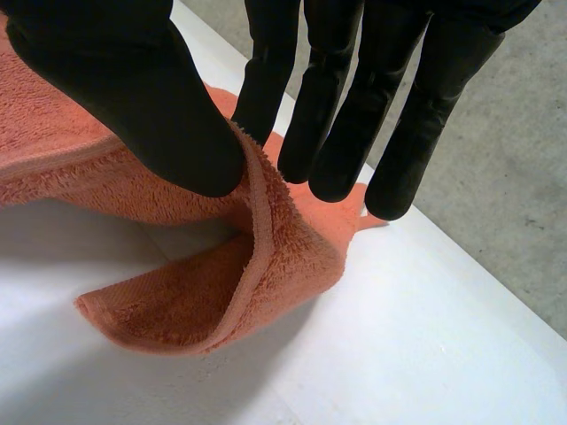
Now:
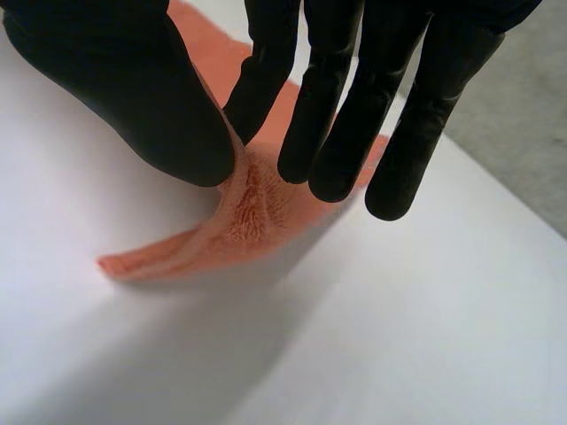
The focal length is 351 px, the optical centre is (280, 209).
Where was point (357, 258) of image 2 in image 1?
[359, 354]
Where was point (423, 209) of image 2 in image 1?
[418, 289]
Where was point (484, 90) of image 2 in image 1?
[456, 169]
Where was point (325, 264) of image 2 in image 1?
[323, 363]
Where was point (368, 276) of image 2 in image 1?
[374, 379]
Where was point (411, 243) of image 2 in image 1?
[415, 332]
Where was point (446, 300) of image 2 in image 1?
[465, 408]
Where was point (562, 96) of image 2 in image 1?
[530, 178]
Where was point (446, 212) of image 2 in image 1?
[441, 294]
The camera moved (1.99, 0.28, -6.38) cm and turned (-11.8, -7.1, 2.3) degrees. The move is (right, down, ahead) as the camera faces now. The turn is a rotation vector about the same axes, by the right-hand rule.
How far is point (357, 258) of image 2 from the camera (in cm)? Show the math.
In image 1: (359, 354)
Lens distortion: small
Corrected for the turn = (359, 354) rotated by (11.8, 7.1, -2.3) degrees = (404, 275)
Disparity in x = 404 − 357 = 47 px
Pixels from centre = 404 − 280 = 124 px
Depth = (focal length × move right − pixels from centre × move ahead) ÷ disparity = (351 × 1.99 − 124 × (-6.38)) ÷ 47 = (698.49 − (-791.12)) ÷ 47 = 1489.61 ÷ 47 = 31.7 cm
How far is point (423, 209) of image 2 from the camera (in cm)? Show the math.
In image 1: (418, 289)
Lens distortion: small
Corrected for the turn = (418, 289) rotated by (11.8, 7.1, -2.3) degrees = (469, 211)
Disparity in x = 469 − 423 = 46 px
Pixels from centre = 469 − 280 = 189 px
Depth = (focal length × move right − pixels from centre × move ahead) ÷ disparity = (351 × 1.99 − 189 × (-6.38)) ÷ 46 = (698.49 − (-1205.82)) ÷ 46 = 1904.31 ÷ 46 = 41.4 cm
